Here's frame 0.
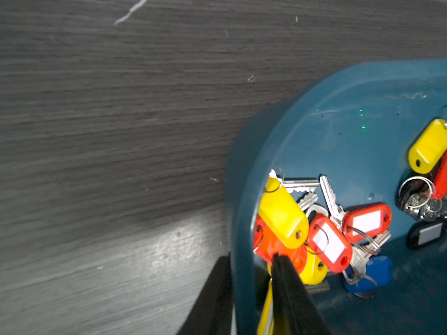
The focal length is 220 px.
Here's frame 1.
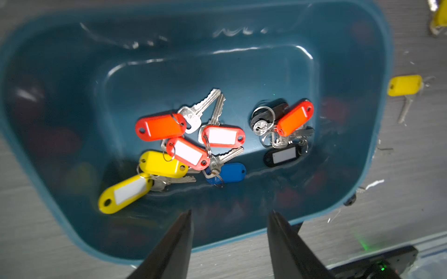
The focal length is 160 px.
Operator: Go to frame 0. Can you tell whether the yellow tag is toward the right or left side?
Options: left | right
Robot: right
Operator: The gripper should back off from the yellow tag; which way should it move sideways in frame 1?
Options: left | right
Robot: right
